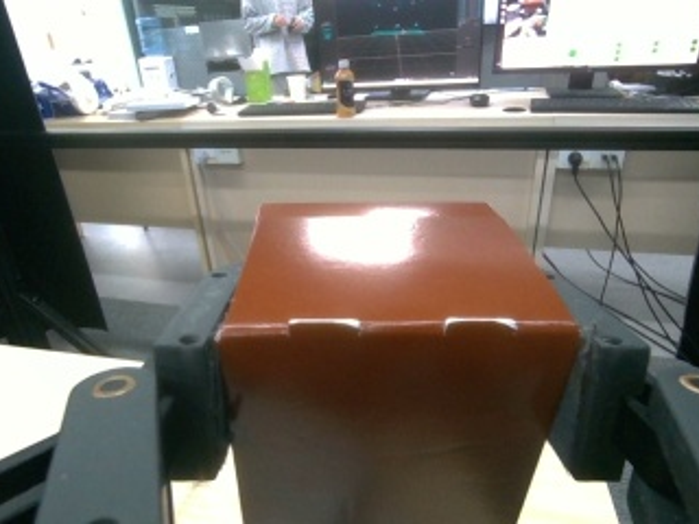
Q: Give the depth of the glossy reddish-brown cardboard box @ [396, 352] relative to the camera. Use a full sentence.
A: The distance from the camera to the glossy reddish-brown cardboard box @ [396, 352] is 2.8 in.
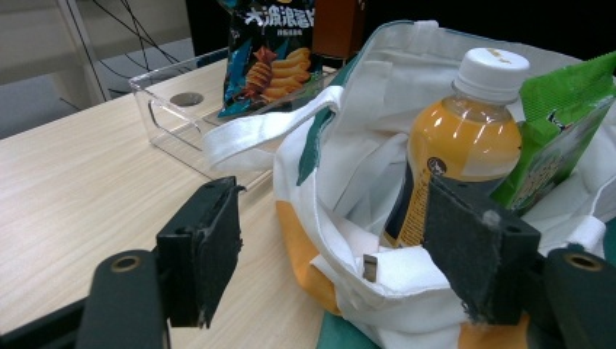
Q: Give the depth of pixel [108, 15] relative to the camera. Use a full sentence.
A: The distance from the camera to pixel [108, 15] is 53.5 in.
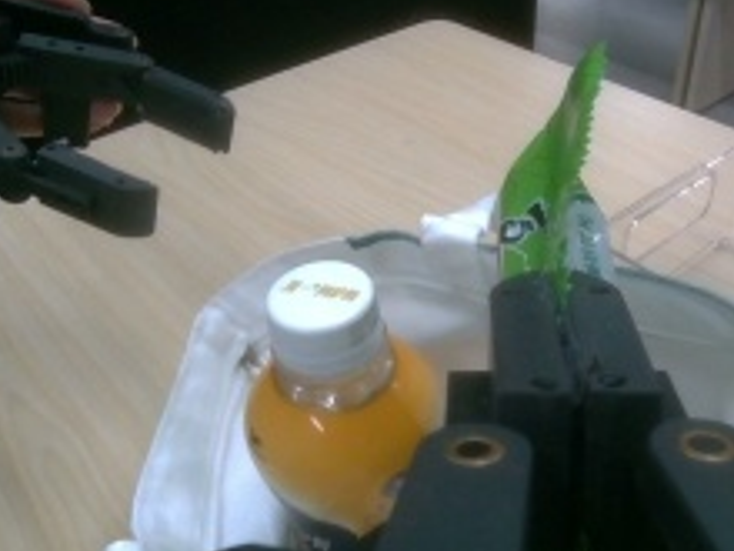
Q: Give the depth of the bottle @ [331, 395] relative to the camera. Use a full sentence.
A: The distance from the camera to the bottle @ [331, 395] is 7.9 in.
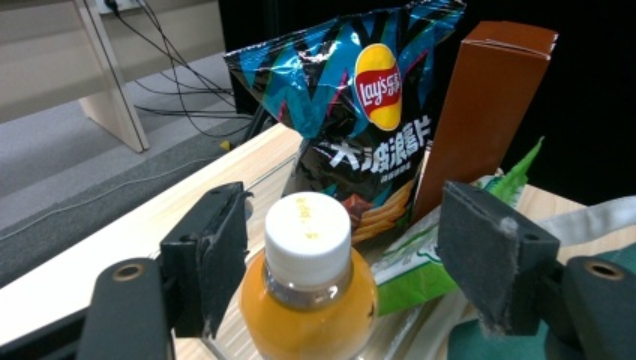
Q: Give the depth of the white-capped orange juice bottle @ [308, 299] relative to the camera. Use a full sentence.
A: The distance from the camera to the white-capped orange juice bottle @ [308, 299] is 4.5 in.
